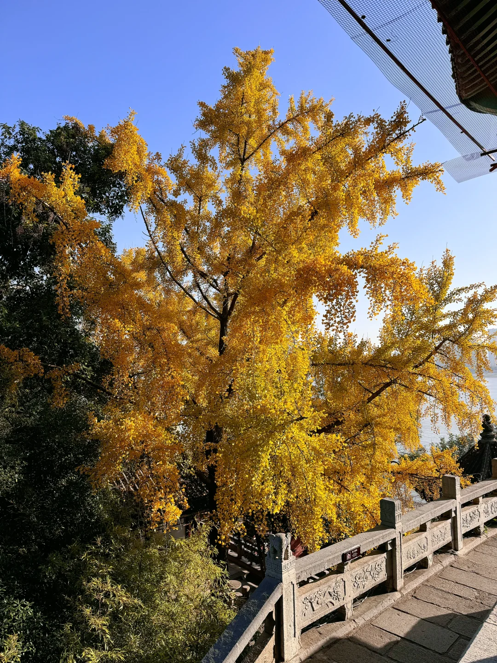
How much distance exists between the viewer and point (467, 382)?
7.97 meters

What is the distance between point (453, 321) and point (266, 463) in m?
4.85

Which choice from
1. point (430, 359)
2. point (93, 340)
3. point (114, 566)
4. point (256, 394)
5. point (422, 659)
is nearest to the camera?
point (422, 659)

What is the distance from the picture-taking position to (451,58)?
7.47 ft

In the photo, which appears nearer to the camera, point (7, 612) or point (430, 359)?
point (7, 612)

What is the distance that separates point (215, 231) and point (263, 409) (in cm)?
445

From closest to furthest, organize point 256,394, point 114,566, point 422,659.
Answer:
point 422,659
point 114,566
point 256,394

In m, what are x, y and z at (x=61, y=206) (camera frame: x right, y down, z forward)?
(-3.60, -2.41, 7.54)

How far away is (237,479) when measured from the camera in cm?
650

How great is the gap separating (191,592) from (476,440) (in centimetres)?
787

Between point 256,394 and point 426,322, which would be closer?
point 256,394

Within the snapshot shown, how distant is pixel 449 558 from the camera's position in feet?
19.5

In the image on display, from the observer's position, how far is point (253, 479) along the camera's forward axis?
18.9 ft

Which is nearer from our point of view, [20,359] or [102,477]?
[102,477]

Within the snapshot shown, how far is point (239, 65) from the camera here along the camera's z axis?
876 centimetres

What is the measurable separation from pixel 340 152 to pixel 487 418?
7780mm

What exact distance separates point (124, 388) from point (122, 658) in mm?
5456

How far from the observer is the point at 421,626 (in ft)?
14.1

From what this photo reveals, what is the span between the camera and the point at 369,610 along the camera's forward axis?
458 cm

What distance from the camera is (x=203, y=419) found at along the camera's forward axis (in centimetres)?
711

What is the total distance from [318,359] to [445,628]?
15.2 feet

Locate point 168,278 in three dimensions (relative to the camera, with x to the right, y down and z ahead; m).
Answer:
(-2.05, -1.36, 10.09)

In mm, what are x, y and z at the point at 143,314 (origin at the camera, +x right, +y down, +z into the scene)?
(-2147, -354, 8047)
